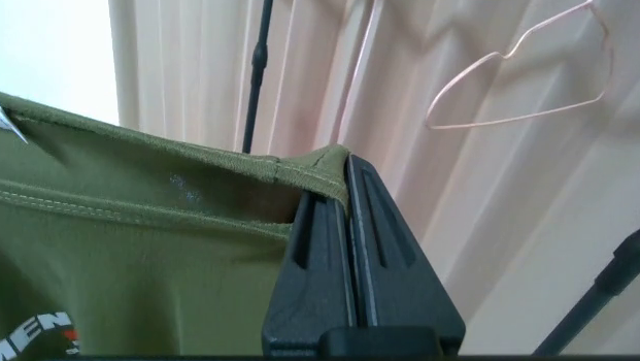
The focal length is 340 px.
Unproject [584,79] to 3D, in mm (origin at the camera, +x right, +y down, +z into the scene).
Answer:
(425, -161, 535)

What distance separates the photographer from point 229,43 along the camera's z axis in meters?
0.95

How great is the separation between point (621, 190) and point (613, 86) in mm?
171

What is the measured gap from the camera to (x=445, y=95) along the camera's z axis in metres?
0.66

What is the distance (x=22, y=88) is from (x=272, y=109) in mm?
1444

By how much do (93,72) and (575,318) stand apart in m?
1.86

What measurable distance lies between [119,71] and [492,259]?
4.957 ft

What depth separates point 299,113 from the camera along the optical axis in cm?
85.2

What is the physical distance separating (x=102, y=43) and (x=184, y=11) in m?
0.61

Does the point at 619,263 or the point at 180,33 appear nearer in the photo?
the point at 619,263

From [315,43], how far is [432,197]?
42.8 centimetres

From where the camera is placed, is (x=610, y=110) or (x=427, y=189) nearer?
(x=610, y=110)

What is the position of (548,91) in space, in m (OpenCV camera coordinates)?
(0.391, -0.152, 0.571)

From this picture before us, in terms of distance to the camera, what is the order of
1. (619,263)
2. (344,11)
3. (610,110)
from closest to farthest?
(619,263) < (610,110) < (344,11)

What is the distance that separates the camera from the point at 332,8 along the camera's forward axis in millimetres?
717

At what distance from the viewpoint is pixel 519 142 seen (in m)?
0.62

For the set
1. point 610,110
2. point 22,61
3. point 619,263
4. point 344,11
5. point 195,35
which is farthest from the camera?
point 22,61

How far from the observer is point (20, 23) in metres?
1.41

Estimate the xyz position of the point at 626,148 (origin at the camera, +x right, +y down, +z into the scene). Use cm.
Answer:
(48.3, -5.1, 52.8)

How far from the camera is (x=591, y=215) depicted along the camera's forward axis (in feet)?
1.93

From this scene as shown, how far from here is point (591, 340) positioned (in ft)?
2.15

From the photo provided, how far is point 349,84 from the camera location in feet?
2.55

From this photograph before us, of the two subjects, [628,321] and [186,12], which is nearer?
[628,321]
